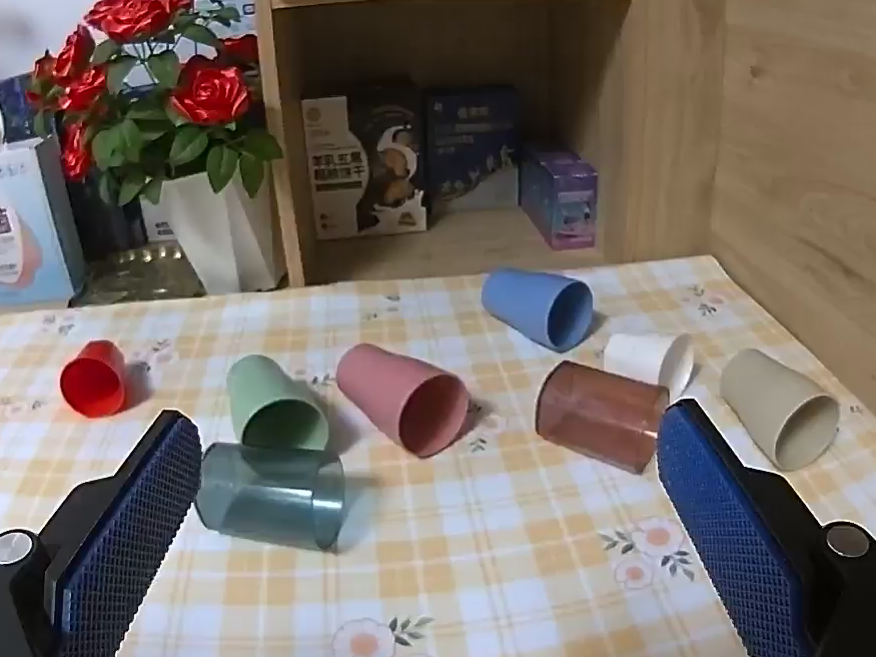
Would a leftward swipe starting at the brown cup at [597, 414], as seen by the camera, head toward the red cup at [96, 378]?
yes

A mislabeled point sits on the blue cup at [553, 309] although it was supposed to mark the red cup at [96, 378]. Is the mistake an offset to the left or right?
right

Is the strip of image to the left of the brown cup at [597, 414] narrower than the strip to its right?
no

